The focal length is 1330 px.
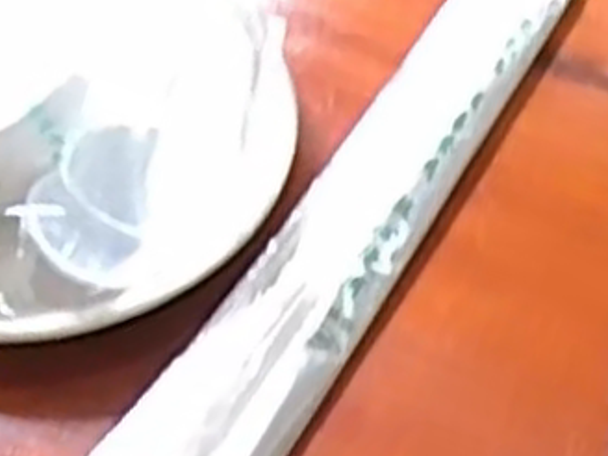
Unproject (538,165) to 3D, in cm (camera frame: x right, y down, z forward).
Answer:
(7.4, -2.0, 41.7)

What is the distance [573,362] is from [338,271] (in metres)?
0.074

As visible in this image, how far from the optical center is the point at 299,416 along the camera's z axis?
0.370 meters

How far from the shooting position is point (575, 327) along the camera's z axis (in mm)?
382

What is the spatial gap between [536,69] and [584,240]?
74 mm

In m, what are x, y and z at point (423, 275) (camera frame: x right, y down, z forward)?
(0.036, 0.014, 0.397)

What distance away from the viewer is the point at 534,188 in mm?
411

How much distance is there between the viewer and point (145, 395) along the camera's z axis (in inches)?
14.68

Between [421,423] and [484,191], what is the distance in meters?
0.085

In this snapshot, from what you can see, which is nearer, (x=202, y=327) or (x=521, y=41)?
(x=202, y=327)

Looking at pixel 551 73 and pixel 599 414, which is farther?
pixel 551 73

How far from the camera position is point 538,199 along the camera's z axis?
40.9cm

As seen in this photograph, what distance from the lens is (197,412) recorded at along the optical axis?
364 millimetres

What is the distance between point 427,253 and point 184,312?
7.6 cm

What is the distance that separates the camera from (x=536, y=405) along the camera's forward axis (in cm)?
36.8

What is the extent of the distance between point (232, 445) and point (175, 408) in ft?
0.064

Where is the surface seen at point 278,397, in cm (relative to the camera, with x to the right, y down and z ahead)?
(-0.7, 4.7, 37.0)

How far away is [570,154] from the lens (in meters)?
0.417

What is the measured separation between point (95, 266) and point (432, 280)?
0.099 metres

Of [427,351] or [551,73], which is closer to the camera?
[427,351]

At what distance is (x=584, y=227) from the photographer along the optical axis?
40.1 centimetres
